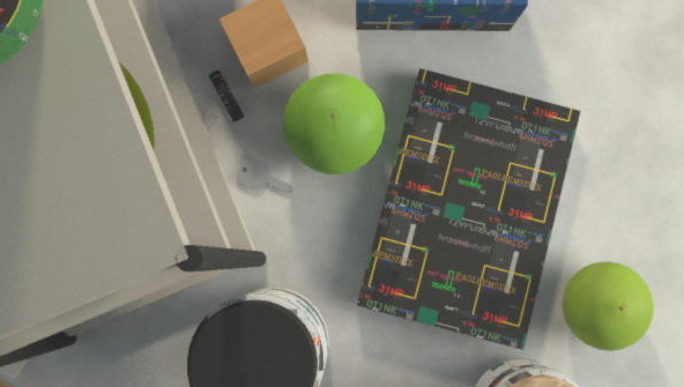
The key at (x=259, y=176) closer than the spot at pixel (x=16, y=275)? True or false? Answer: False
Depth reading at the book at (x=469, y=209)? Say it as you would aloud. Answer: Sixty-seven centimetres
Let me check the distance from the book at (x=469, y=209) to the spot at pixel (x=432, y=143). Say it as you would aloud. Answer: Six centimetres
